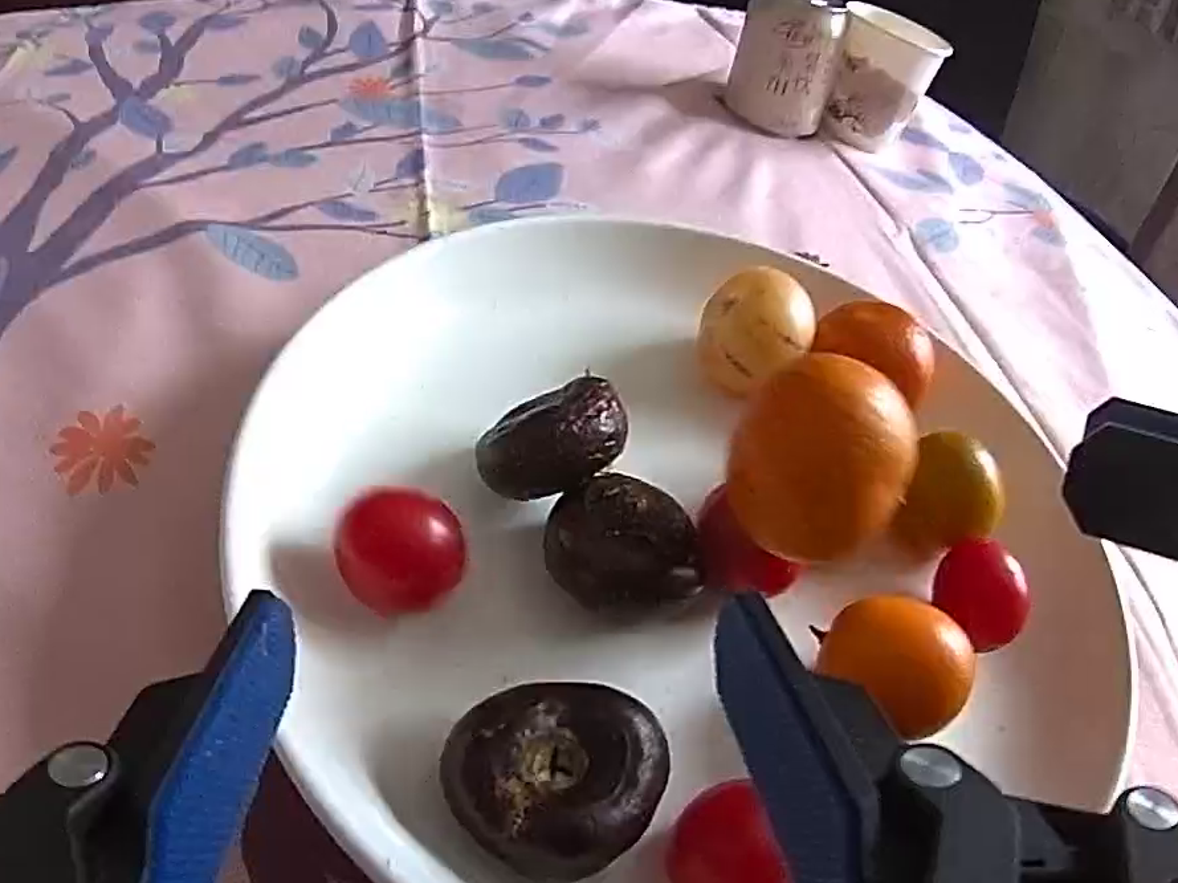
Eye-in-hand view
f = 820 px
Going by the picture, should the white plate at (382, 340) be shifted left or right to make it more off-centre?
Answer: left
To put the white plate at (382, 340) dead centre, is aiming the camera a bit more to the left the correct fix?
Answer: yes
